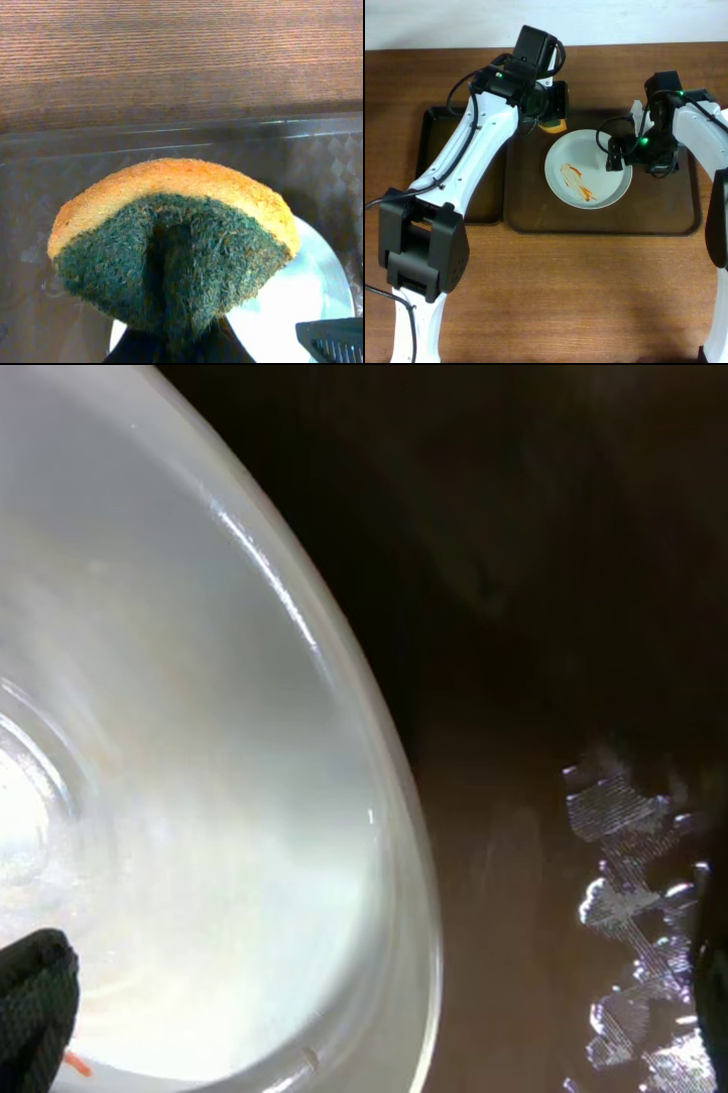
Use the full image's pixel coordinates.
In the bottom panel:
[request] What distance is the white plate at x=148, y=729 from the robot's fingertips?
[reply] 2.2 inches.
